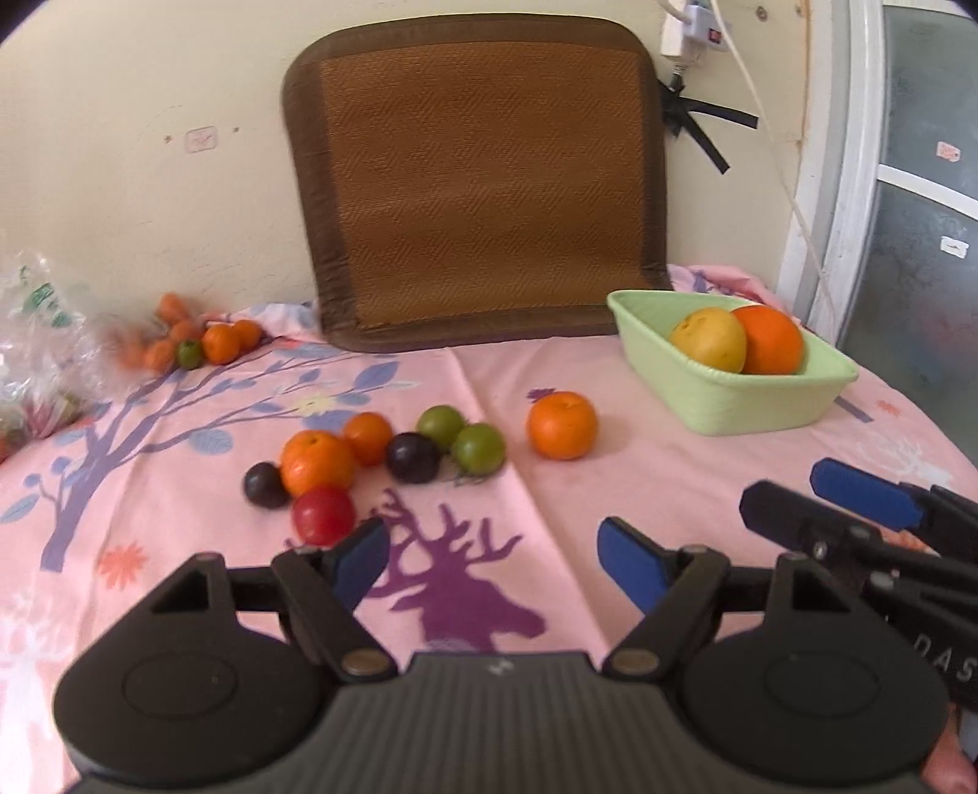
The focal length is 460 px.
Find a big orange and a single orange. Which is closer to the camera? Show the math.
Big orange: at (769, 339), depth: about 30.7 cm
Single orange: at (561, 424), depth: about 24.5 cm
Depths: 24.5 < 30.7
Answer: single orange
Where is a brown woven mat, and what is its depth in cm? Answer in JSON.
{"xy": [483, 183], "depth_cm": 40.4}
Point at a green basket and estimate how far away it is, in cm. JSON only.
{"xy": [734, 406], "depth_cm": 25.6}
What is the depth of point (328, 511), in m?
0.187
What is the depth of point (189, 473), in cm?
22.8
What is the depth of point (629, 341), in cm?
33.9
